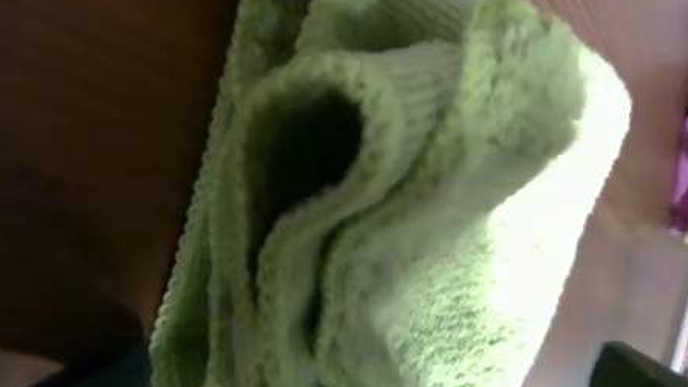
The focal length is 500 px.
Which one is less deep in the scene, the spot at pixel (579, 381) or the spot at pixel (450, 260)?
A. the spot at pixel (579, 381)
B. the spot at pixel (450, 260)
B
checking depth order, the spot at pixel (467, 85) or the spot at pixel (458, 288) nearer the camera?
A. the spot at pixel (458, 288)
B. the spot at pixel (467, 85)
B
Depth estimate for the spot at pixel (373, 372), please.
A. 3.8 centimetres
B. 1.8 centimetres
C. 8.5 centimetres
C
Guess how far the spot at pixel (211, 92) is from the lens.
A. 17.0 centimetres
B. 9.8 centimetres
B
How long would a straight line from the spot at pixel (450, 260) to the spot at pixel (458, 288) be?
1.0 centimetres
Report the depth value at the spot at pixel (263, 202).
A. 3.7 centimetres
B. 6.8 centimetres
B
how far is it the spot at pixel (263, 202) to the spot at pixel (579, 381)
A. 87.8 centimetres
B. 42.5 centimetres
B
